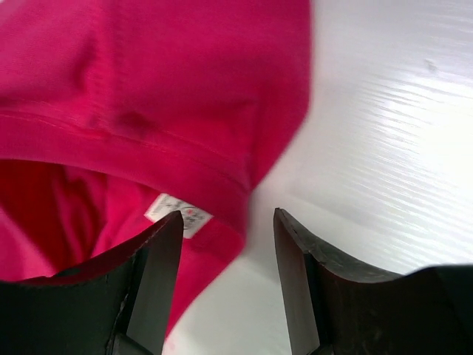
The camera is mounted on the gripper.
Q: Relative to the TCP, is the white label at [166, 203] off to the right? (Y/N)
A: N
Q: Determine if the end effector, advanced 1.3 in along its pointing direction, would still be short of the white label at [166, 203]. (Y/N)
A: N
